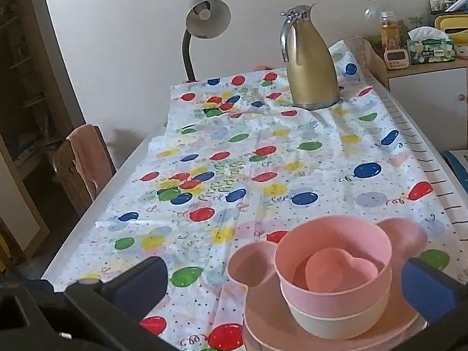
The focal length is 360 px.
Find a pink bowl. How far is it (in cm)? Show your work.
Position in the image: (362, 239)
Opposite edges: (275, 266), (388, 266)
Size in pixels = 388 - 275 = 113 px
Actual size ≈ 11.3 cm
Distance = focal length · actual size / size in pixels = 360 · 11.3 / 113 = 36.0 cm
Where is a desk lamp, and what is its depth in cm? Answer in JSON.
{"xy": [208, 18], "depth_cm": 104.7}
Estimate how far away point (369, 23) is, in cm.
128.2
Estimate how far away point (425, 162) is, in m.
0.651
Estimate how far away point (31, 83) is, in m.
2.729
